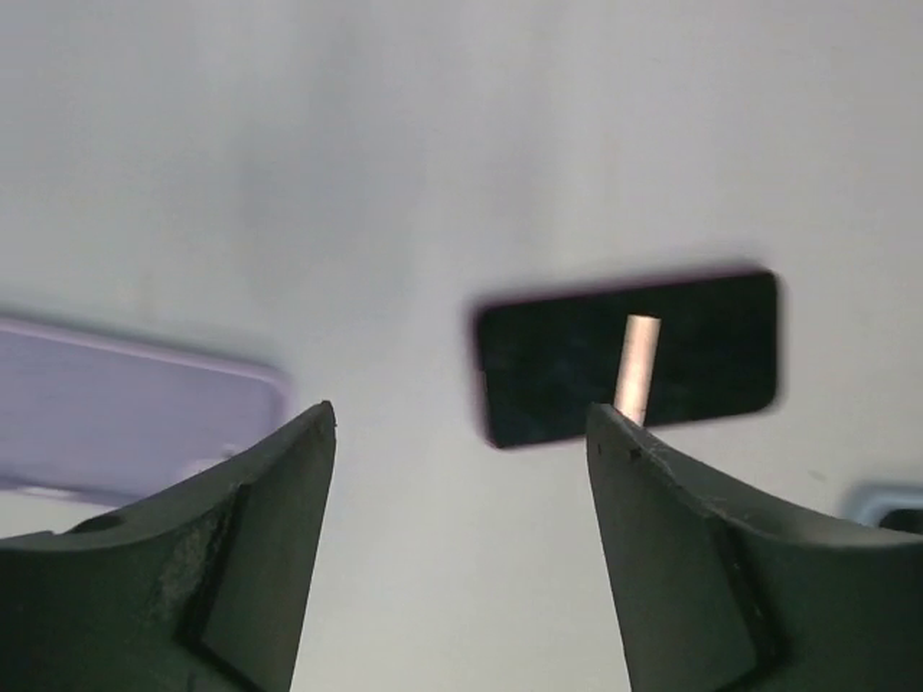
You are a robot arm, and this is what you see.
The magenta-rimmed phone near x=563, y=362 is positioned to the gripper's right.
The lavender case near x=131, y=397 is positioned to the gripper's left.
The fingertips would draw even with the lavender case after a forward move of 0.06 m.
Along the gripper's pointing direction, the magenta-rimmed phone lies ahead of the fingertips by 0.08 m.
